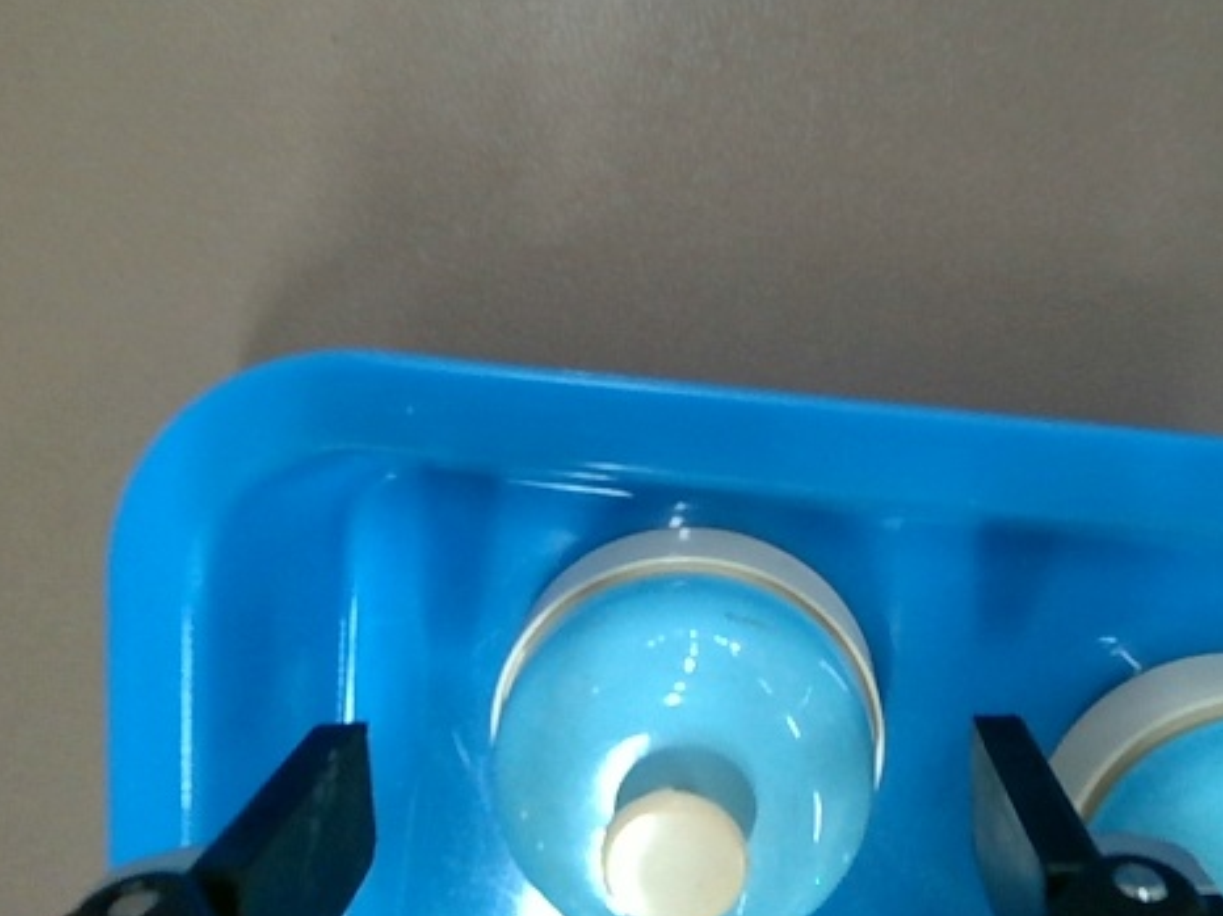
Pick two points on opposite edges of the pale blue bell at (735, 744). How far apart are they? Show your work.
Physical size ≈ 5.6 cm
Opposite edges: (492, 744), (883, 744)
Apparent size = 883 − 492 = 391 px
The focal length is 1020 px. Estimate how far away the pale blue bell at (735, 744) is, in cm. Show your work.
Depth = focal length × physical size / apparent size = 1020 × 5.6 / 391 = 14.6 cm
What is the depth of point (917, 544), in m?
0.172
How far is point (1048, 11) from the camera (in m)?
0.157
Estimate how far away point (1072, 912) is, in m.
0.100
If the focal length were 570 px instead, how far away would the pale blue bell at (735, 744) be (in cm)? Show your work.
Depth = focal length × physical size / apparent size = 570 × 5.6 / 391 = 8.2 cm
